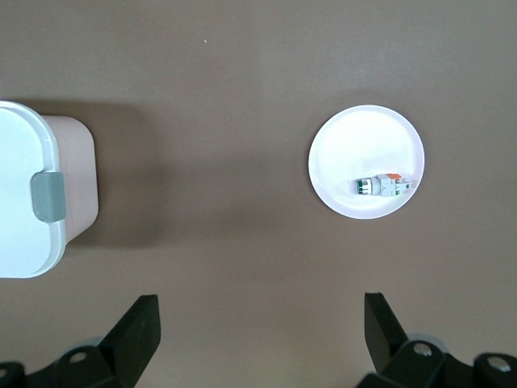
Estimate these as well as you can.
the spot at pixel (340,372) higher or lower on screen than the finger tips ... Lower
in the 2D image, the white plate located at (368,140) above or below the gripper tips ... Above
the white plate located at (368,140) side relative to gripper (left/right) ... Right
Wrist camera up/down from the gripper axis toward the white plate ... Up
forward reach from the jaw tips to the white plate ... 16.2 inches
